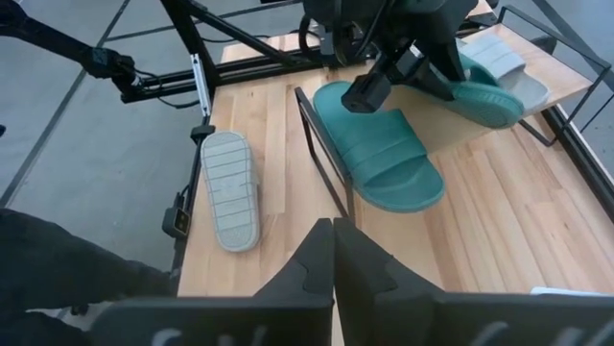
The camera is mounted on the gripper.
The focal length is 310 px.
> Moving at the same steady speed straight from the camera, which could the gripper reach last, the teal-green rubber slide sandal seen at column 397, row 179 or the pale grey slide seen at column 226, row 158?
the pale grey slide
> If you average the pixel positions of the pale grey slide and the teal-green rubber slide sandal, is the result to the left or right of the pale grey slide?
right
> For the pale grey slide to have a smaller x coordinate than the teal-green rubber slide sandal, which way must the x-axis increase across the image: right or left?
right
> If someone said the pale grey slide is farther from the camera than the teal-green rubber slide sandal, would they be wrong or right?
right
